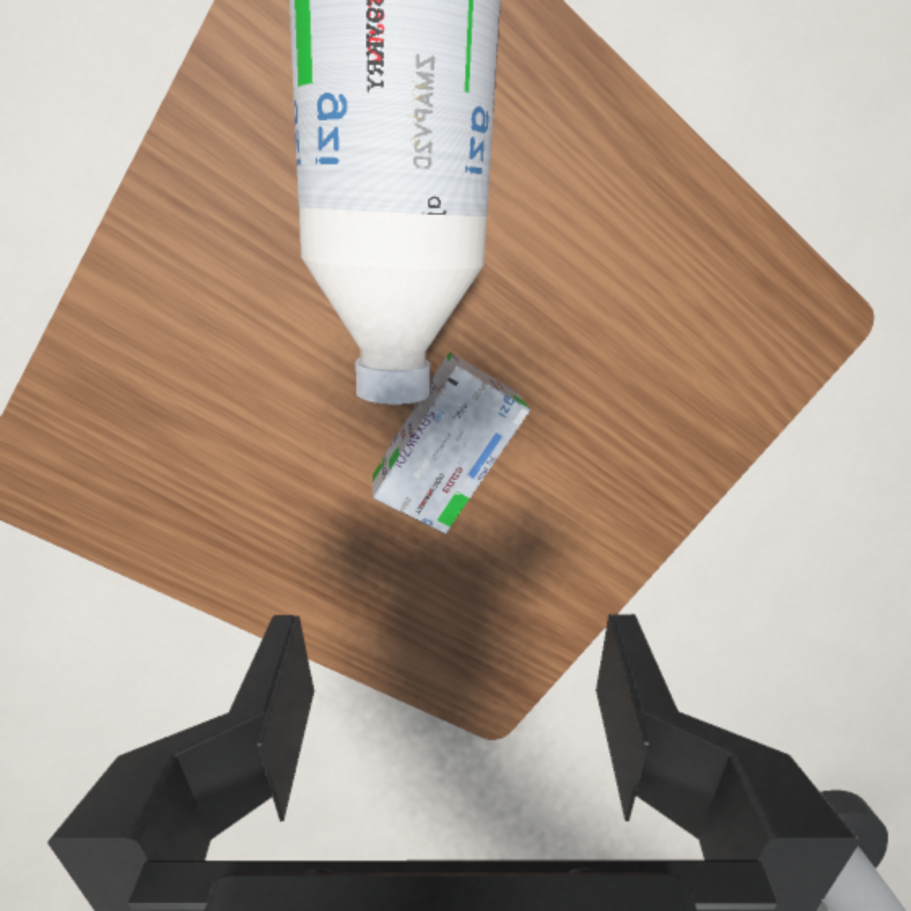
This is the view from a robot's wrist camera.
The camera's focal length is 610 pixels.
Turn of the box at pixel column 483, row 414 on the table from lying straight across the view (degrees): 57 deg
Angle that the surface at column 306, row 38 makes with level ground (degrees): 56 deg
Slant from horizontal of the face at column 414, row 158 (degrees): 8 deg
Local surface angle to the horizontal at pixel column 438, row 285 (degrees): 42 deg
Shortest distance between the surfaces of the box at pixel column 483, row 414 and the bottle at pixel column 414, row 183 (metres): 0.007 m
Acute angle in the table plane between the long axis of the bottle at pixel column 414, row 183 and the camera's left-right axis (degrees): 87 deg
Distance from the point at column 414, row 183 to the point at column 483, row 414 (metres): 0.105 m
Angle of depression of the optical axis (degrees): 66 deg
